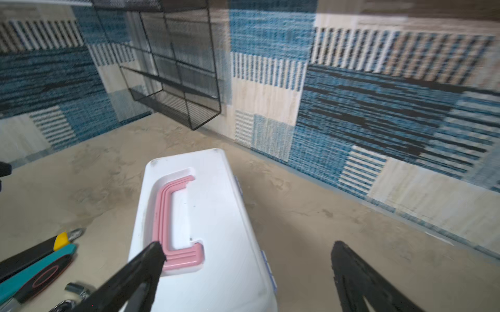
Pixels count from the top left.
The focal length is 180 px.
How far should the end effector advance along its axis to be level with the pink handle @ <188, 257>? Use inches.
2.4

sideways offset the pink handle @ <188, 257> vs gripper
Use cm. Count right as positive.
-6.2

